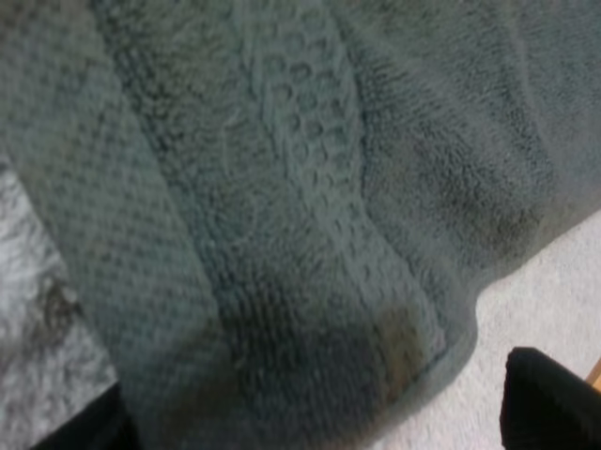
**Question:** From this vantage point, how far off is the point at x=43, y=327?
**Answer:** approx. 0.089 m

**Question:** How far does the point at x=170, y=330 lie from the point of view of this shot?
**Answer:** approx. 0.084 m

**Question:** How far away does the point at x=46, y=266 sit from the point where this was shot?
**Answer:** approx. 0.085 m

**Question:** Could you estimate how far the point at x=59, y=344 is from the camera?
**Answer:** approx. 0.091 m

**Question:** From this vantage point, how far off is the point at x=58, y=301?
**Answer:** approx. 0.089 m

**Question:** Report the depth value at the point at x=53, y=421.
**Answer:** approx. 0.092 m

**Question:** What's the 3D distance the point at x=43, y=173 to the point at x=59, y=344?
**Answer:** approx. 0.029 m

